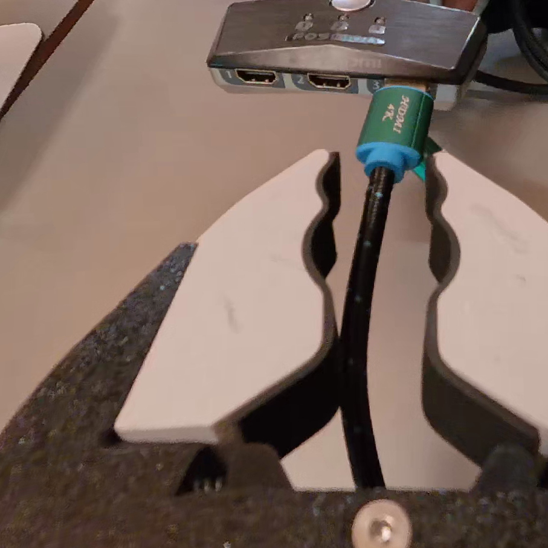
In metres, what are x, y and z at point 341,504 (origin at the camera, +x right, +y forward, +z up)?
(0.008, 0.055, -0.023)

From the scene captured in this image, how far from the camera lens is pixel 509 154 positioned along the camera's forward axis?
0.942 ft

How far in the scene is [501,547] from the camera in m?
0.05

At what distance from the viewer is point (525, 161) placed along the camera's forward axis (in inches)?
11.07

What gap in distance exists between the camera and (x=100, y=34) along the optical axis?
0.48 m

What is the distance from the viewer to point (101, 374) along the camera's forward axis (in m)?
0.08

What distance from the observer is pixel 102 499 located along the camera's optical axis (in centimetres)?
6.6

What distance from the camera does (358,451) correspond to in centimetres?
11.8

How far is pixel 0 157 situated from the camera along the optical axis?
451mm

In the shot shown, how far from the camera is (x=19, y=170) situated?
438 mm

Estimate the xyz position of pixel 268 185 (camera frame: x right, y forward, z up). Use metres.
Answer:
(0.000, 0.111, 0.021)
